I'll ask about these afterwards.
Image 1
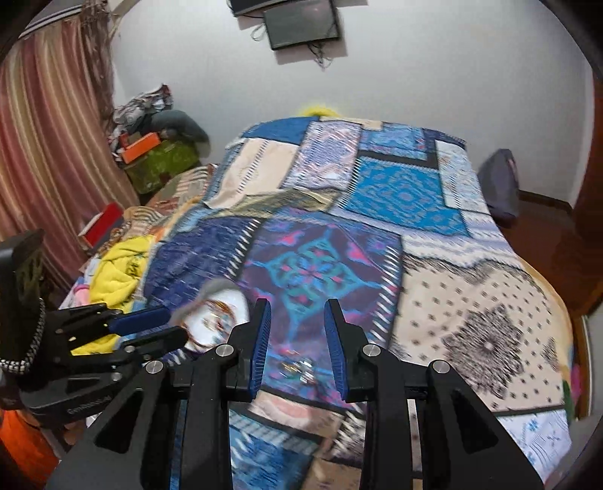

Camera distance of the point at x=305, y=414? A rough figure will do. about 7 in
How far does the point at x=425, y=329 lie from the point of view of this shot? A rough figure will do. about 8 in
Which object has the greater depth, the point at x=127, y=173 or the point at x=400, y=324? the point at x=127, y=173
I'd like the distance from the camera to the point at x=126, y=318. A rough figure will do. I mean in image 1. about 6 in
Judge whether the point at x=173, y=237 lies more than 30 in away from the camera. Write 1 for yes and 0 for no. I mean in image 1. 0
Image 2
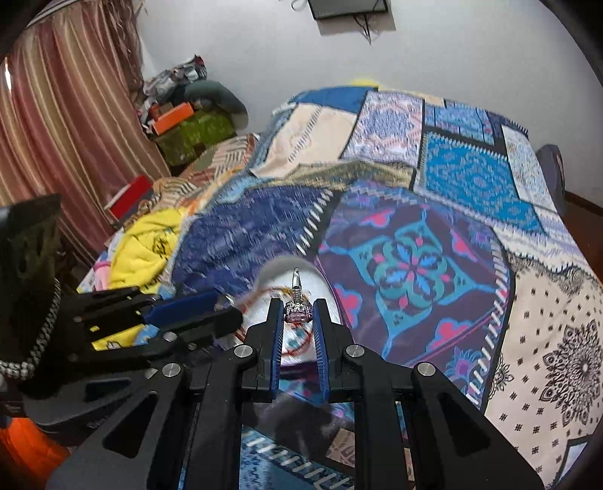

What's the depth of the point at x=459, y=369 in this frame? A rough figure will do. about 5 in
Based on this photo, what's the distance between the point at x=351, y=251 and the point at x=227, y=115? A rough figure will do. about 68 in
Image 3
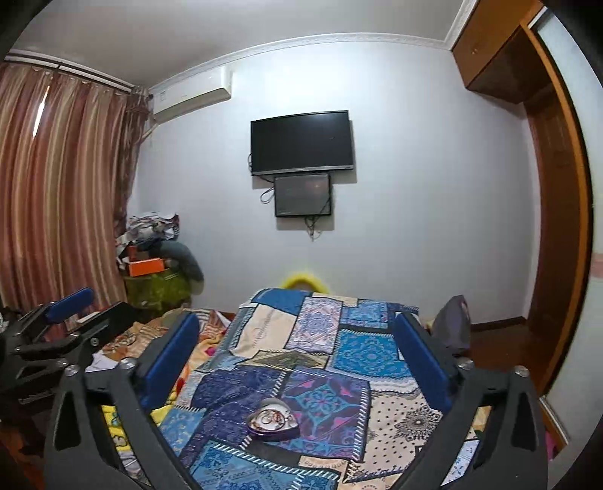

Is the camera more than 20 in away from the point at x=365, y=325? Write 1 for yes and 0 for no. 1
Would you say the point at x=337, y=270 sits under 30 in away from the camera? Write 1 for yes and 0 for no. 0
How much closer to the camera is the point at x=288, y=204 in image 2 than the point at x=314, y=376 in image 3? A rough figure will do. 10 in
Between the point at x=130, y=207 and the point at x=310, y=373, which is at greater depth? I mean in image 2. the point at x=130, y=207
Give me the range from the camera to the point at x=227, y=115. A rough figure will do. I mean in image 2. about 59 in
